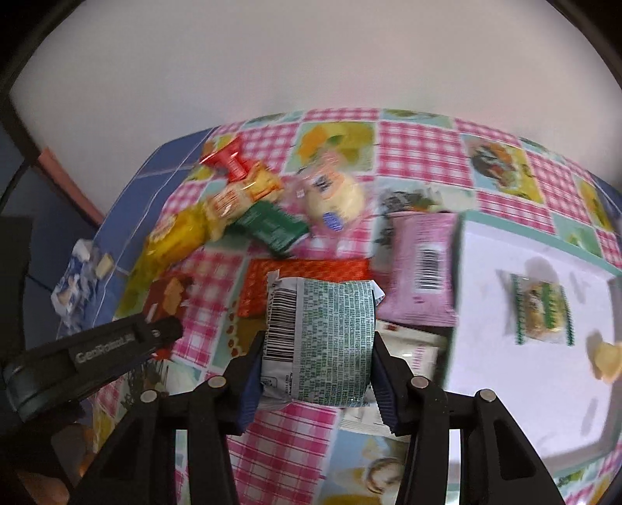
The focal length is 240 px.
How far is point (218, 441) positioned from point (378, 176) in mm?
281

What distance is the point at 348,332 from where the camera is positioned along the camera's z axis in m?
0.101

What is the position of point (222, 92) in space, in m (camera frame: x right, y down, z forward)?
(-0.183, -0.356, 0.344)

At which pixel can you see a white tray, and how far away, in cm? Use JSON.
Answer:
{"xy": [505, 330], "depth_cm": 15.4}

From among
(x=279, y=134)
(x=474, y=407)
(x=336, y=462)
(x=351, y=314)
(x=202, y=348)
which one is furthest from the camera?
(x=279, y=134)

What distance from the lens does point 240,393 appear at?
71mm

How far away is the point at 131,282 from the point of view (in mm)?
266

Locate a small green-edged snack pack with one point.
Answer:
(542, 315)

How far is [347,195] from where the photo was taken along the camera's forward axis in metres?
0.199

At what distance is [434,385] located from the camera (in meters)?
0.070

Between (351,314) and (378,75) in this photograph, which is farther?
(378,75)

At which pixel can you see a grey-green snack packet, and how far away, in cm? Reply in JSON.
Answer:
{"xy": [327, 334], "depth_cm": 10.0}

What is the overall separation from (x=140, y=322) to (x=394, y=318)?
0.535 feet

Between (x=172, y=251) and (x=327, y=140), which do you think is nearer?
(x=172, y=251)

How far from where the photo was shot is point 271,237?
0.214 meters

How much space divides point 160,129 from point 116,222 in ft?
0.914

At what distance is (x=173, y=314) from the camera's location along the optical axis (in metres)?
0.159

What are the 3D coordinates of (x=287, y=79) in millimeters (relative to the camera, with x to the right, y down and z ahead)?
(-47, -331, 308)

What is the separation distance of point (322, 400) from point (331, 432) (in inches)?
3.62

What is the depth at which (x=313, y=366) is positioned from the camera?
95mm
